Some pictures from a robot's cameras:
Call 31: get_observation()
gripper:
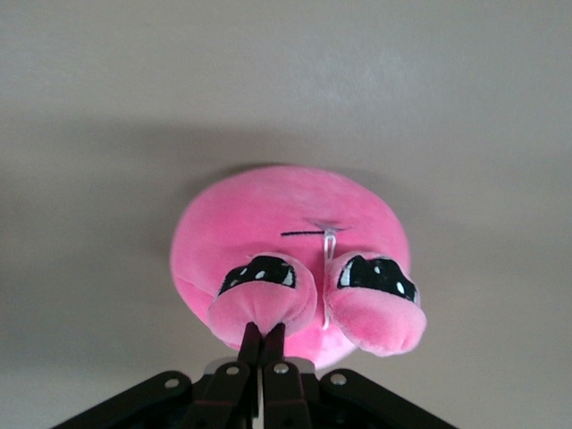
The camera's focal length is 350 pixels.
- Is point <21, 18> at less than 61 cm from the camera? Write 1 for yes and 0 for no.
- 1
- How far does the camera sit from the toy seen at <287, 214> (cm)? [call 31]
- 22.8 cm.
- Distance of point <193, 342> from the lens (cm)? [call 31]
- 38.7 cm.
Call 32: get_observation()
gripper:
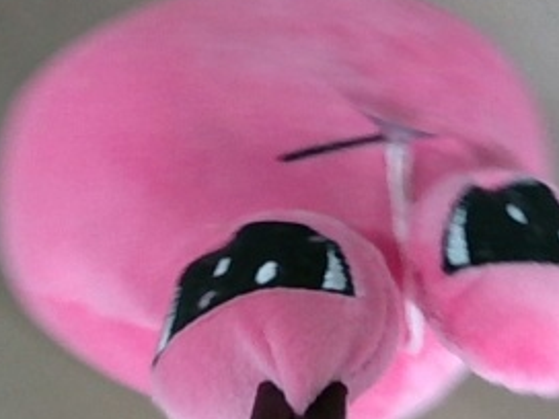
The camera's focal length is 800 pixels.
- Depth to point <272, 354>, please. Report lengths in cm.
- 16.3 cm.
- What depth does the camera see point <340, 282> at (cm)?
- 17.7 cm.
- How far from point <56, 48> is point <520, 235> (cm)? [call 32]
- 34.4 cm.
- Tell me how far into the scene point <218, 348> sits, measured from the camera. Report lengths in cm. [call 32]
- 16.7 cm.
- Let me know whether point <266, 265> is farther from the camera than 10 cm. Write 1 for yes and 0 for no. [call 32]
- 1
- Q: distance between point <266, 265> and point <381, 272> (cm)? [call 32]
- 2.7 cm.
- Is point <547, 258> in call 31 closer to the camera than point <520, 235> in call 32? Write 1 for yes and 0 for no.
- 0
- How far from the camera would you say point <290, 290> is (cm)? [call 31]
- 16.3 cm.
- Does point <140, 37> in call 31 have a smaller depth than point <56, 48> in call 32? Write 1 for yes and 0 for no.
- 1
